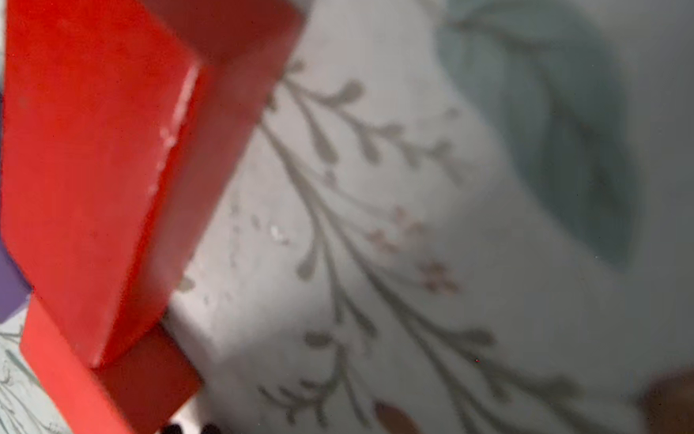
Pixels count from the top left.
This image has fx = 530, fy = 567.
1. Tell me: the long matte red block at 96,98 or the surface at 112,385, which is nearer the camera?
the long matte red block at 96,98
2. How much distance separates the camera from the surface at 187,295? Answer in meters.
0.083 meters
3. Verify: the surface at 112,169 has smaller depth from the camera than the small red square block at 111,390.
yes
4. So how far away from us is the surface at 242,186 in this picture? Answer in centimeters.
6.6 centimeters
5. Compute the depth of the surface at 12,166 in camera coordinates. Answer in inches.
2.6 inches
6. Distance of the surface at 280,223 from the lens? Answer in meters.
0.065 meters
